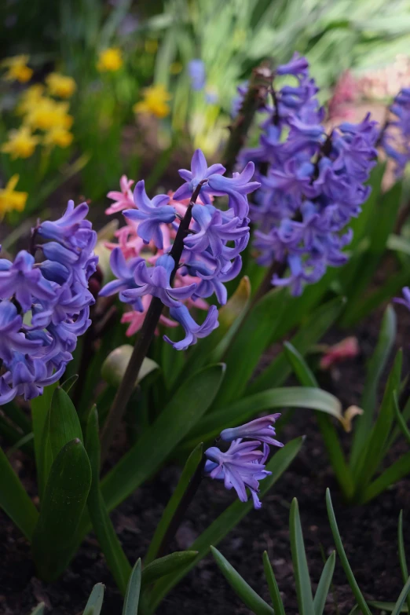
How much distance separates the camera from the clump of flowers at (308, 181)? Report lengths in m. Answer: Its depth is about 0.598 metres.
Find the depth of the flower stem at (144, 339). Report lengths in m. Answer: Depth: 0.513 metres.
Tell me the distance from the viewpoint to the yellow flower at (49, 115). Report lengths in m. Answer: Depth: 0.945 metres.
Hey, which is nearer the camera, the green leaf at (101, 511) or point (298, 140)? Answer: Should be the green leaf at (101, 511).
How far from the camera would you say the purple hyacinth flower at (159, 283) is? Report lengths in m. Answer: Maybe 0.463 metres.
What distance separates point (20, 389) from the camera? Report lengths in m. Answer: Close to 0.466 metres.
